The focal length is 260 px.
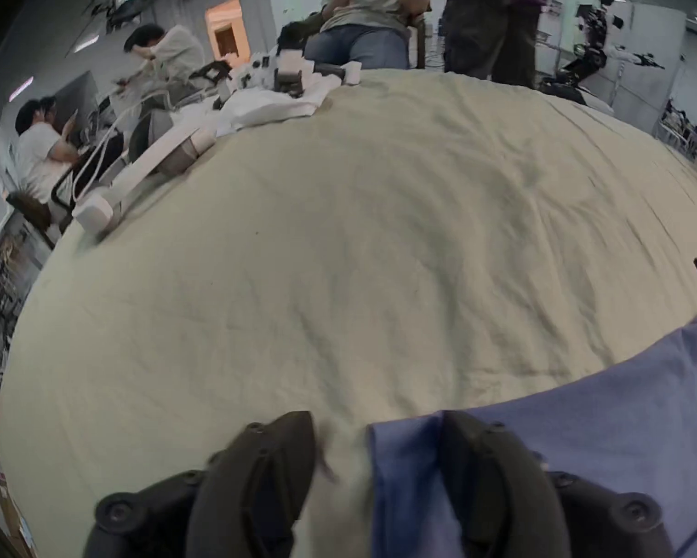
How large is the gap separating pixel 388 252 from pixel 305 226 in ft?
0.213

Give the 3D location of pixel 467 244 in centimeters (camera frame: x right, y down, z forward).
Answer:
(7.5, -2.3, 15.3)

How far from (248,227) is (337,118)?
222mm

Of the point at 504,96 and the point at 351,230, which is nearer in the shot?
the point at 351,230

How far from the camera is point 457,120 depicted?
0.281 meters

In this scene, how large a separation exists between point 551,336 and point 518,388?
0.124 ft

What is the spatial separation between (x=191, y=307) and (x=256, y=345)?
0.213ft

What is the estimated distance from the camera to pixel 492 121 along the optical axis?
0.280 metres

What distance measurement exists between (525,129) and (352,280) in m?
0.339

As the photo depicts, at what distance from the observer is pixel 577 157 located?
22.0 centimetres

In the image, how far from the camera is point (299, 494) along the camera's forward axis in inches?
3.09

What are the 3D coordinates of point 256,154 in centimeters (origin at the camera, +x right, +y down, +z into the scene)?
(-11.3, -14.9, 28.2)

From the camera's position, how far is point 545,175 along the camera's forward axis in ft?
0.640

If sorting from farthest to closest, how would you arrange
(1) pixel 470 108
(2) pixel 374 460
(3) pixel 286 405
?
(1) pixel 470 108, (3) pixel 286 405, (2) pixel 374 460

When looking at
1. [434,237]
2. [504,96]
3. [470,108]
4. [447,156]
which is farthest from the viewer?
[504,96]

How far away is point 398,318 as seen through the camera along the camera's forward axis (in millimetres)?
131

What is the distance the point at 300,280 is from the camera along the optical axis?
0.510ft

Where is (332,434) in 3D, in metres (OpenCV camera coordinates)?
(-0.009, 0.068, 0.102)

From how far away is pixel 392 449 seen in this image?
0.306 feet

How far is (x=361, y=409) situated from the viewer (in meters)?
0.107

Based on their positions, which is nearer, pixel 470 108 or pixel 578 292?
pixel 578 292

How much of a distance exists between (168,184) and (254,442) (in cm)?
36.7

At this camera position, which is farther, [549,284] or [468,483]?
[549,284]
